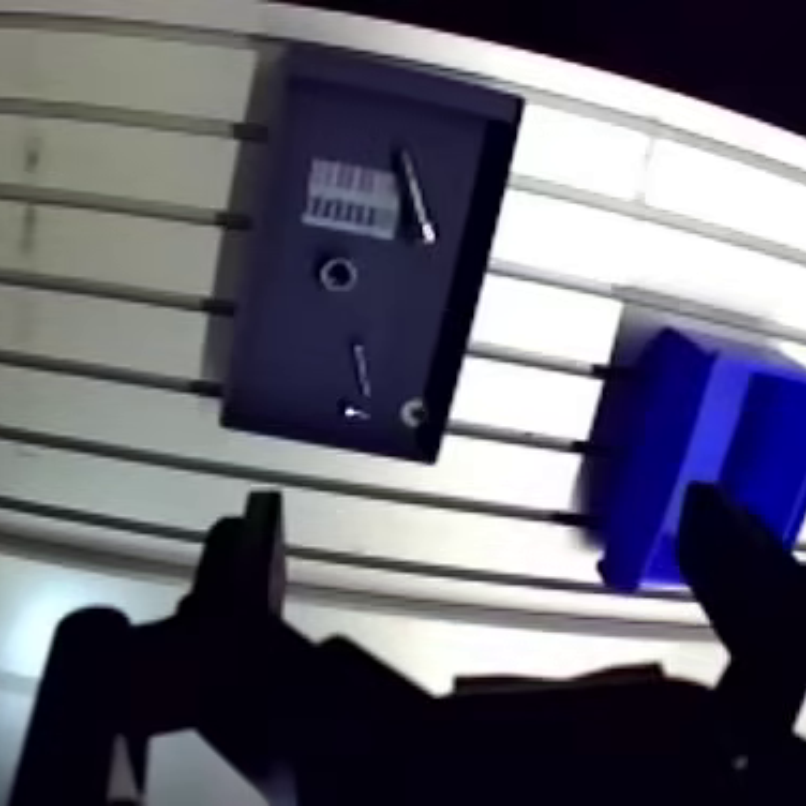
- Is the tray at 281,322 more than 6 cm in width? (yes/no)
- Yes.
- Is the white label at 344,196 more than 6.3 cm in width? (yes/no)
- No.
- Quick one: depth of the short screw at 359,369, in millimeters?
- It's about 465 mm away.
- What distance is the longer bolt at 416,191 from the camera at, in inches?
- It's about 16.7 in away.
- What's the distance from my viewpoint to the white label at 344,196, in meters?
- The white label at 344,196 sits about 0.433 m away.
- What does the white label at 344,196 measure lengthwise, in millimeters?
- Roughly 52 mm.
